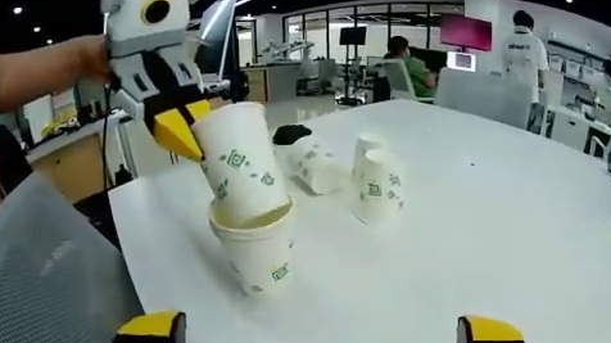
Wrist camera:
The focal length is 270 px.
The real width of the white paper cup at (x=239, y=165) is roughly 2.1 inches.
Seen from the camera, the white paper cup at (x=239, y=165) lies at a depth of 7.3 inches.
